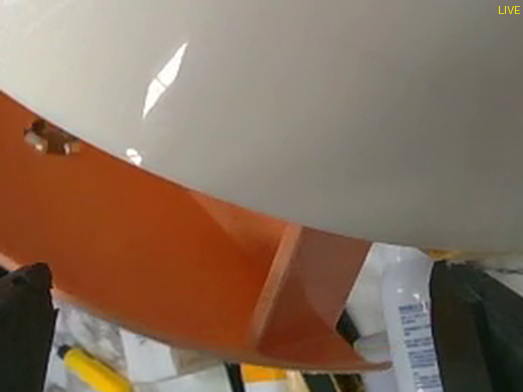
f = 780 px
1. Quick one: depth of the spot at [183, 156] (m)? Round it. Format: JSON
{"answer_m": 0.14}
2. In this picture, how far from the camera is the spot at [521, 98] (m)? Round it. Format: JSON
{"answer_m": 0.14}
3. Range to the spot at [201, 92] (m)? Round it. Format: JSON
{"answer_m": 0.13}
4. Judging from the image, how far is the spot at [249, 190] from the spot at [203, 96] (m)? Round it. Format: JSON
{"answer_m": 0.02}
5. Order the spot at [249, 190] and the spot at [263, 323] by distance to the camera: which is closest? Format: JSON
{"answer": "spot at [249, 190]"}
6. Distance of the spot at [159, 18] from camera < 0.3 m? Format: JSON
{"answer": true}
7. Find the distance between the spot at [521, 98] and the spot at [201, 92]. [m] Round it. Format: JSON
{"answer_m": 0.06}
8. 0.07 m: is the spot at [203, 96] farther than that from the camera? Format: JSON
{"answer": true}
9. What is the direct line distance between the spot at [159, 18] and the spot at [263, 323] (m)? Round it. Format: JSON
{"answer_m": 0.07}
